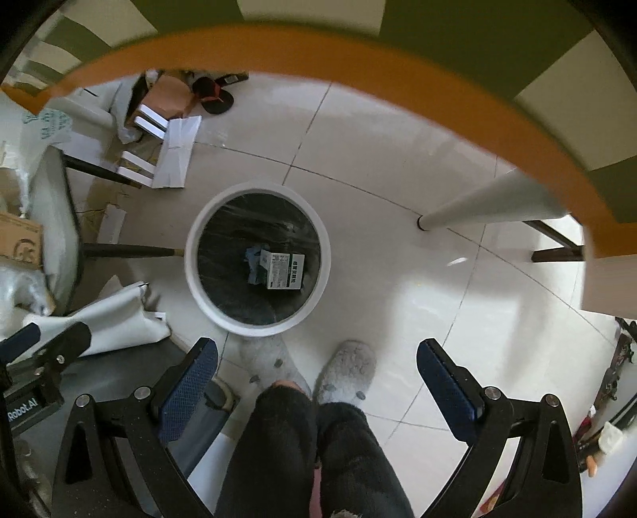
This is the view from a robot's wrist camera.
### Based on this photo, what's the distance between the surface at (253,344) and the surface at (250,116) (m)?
0.674 m or so.

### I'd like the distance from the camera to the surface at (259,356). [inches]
Roughly 23.1 in.

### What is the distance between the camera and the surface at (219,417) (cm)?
About 53.7 cm from the camera.

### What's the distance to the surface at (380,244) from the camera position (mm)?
Around 625 mm.

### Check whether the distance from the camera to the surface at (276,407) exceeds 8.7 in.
yep

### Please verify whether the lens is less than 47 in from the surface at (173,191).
yep

